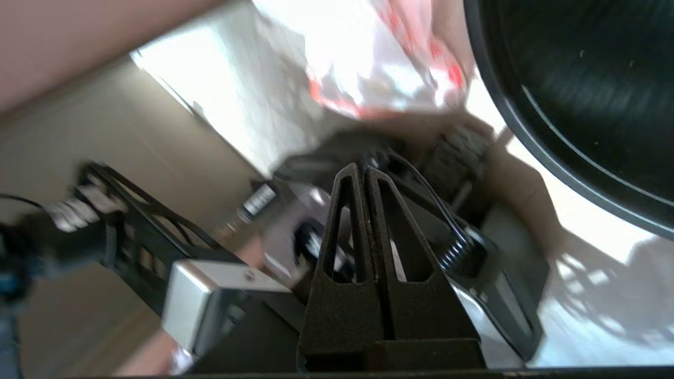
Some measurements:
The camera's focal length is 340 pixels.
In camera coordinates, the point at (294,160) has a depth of 21.3 inches.
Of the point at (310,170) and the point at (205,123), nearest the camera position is the point at (310,170).
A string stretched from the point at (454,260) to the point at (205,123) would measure 45.5 inches.
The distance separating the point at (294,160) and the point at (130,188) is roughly 9.1 inches.
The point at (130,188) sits 17.9 inches from the camera.
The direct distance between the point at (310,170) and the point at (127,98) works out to 41.8 inches.
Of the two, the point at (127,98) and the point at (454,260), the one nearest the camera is the point at (454,260).
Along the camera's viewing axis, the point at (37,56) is 17.7 inches out.
